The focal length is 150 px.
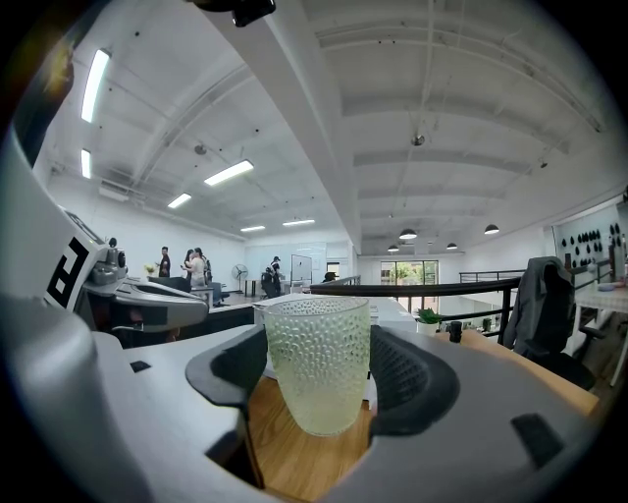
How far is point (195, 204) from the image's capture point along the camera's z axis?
16.650 feet

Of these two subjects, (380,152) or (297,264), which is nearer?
(380,152)

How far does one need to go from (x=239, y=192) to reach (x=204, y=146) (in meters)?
3.111

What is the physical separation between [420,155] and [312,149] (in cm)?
350.8

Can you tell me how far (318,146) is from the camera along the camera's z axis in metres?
1.206

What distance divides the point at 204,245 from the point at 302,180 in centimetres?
518.4

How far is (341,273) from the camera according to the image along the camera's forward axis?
6668 mm

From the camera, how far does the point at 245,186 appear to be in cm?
440.6

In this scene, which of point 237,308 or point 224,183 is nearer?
point 237,308

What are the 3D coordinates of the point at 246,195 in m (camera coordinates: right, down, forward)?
(-2.598, -2.131, 4.998)

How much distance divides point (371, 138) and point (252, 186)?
3.792m

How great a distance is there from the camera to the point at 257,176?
3987 mm

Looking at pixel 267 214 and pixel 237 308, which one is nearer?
pixel 237 308

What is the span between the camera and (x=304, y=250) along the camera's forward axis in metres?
6.953

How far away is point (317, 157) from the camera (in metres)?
1.347

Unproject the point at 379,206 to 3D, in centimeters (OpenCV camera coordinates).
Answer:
(242.8, -183.2, 542.6)

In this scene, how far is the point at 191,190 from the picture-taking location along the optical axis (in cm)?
409.5
